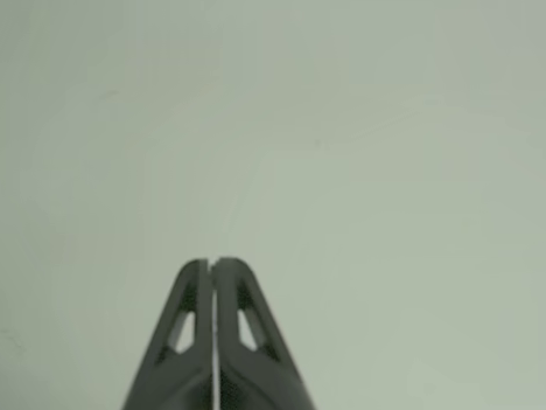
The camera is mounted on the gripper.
Question: How far do you reckon point [5, 96] is from point [204, 54]? I need it in millimeters. Digits only.
Answer: 226

Question: How far do you reckon point [326, 89] is from point [414, 368]? I need it in millimeters. Digits only.
Answer: 432

Question: How far do you reckon point [538, 307] is from point [8, 254]? I need it in millimeters. Digits only.
Answer: 703

